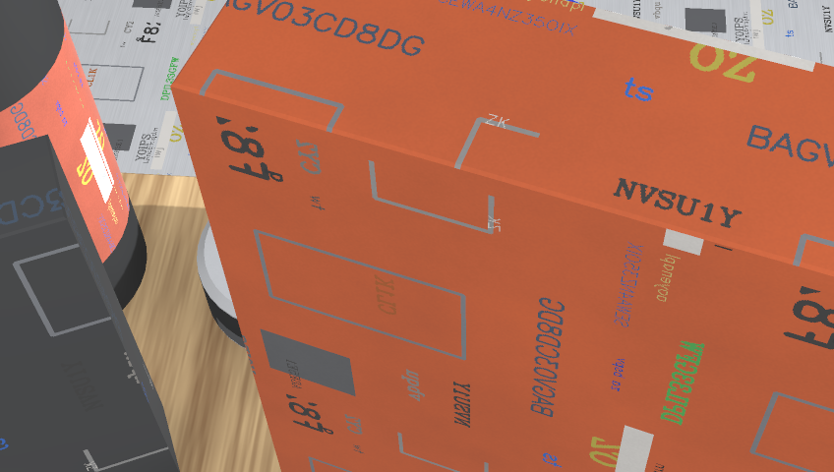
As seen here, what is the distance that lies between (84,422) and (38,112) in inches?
4.74

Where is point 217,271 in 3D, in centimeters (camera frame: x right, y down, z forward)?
(-9.0, 1.6, 57.6)

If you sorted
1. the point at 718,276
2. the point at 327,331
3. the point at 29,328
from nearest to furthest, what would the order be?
the point at 718,276, the point at 327,331, the point at 29,328

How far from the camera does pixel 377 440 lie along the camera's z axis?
16.90 inches

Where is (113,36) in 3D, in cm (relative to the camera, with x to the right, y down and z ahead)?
(-40.1, -26.3, 169.4)

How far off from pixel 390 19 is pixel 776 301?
0.12 meters

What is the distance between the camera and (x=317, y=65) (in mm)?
310

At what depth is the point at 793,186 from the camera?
0.28 meters

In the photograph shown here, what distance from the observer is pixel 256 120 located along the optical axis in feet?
1.00

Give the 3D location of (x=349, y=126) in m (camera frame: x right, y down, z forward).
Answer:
(-0.016, -0.026, 0.299)

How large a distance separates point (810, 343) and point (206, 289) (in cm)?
33.8

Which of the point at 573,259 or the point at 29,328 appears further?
the point at 29,328

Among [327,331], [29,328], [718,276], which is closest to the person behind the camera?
[718,276]

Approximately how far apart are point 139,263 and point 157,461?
0.11 m

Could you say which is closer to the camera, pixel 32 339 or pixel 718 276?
pixel 718 276

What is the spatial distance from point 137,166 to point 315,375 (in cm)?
120.6

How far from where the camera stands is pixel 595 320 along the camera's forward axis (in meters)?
0.32

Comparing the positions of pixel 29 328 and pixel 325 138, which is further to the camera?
pixel 29 328

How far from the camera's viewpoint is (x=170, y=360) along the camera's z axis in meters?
0.59

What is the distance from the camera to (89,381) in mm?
474

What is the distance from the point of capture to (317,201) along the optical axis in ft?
1.06

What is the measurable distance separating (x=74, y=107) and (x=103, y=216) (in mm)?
65

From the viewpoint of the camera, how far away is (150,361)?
59.1 centimetres
